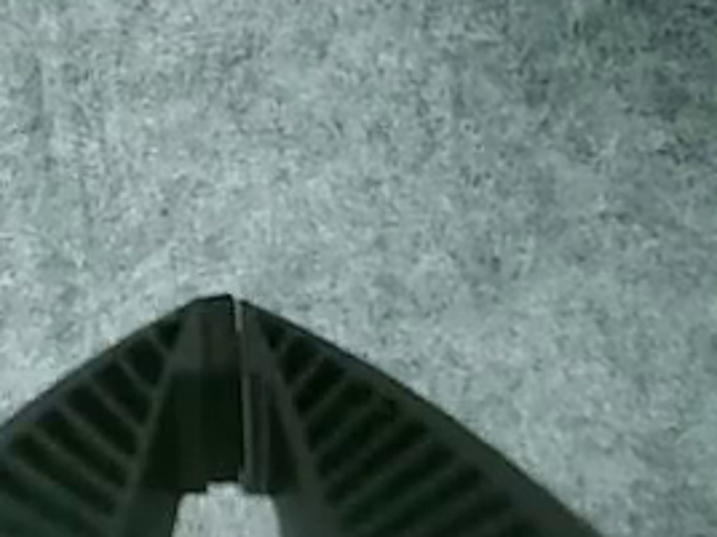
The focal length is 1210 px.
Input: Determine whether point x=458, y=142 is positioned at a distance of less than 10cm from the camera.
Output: Nope.
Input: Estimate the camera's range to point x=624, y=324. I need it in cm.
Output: Roughly 24cm.
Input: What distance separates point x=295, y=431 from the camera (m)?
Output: Roughly 0.11m.
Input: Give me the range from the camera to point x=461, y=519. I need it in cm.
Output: Roughly 10cm.
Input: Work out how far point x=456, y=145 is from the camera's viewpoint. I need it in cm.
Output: Roughly 24cm.
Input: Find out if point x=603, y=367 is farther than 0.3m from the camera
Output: Nope.
